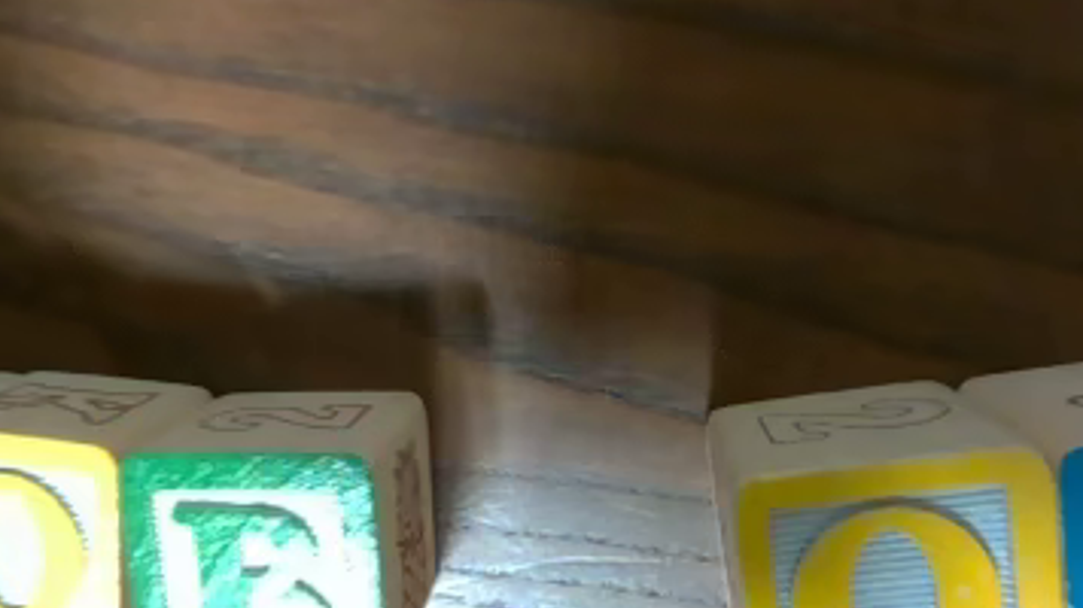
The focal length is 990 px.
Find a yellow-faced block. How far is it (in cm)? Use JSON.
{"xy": [883, 494], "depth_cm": 9.6}
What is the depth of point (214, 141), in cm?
13.3
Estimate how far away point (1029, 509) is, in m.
0.093
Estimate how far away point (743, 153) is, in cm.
12.0
